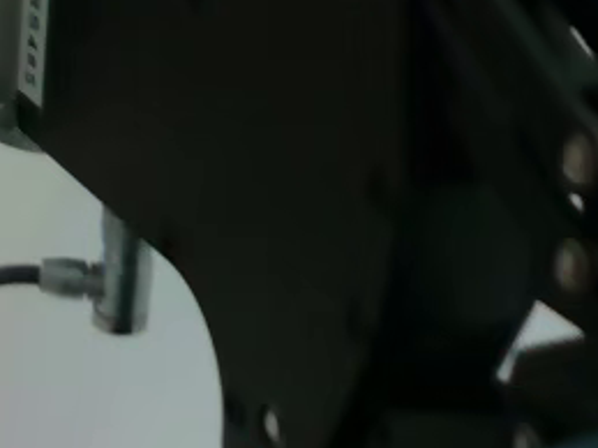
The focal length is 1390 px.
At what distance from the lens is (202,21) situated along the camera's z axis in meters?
0.193

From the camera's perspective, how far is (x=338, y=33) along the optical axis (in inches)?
6.58

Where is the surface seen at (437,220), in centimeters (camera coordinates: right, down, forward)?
(1.7, 0.0, 16.7)

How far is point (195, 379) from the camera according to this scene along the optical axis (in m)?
0.679

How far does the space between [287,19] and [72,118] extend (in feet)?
0.224

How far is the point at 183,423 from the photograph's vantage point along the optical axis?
0.675 meters

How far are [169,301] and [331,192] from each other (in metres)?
0.548

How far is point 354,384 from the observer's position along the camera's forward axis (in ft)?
0.583

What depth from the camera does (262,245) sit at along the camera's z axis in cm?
19.0

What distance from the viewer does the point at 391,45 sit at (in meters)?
0.159

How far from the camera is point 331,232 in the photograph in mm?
176

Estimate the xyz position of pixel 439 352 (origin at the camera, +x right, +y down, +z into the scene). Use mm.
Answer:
(18, 16, 178)

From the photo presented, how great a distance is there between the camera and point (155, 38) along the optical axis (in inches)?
8.04

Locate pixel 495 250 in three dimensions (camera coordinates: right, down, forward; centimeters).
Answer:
(2.4, 0.3, 17.3)
